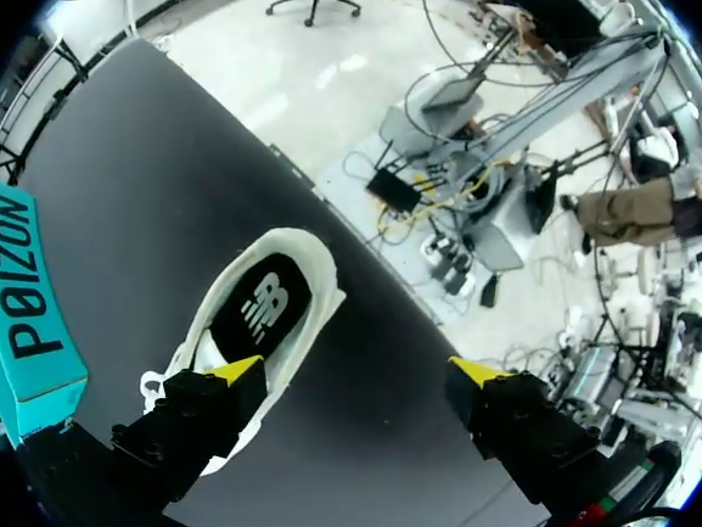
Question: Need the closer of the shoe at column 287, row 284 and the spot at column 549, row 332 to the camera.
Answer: shoe at column 287, row 284

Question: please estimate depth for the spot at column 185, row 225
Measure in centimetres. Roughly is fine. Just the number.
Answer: 24

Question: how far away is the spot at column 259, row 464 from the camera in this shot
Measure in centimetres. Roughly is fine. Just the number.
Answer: 22

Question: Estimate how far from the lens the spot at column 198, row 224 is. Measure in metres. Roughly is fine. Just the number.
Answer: 0.24

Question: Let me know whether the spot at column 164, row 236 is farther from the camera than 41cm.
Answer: No

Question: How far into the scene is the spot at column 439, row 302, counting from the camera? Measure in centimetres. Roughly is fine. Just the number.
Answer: 96

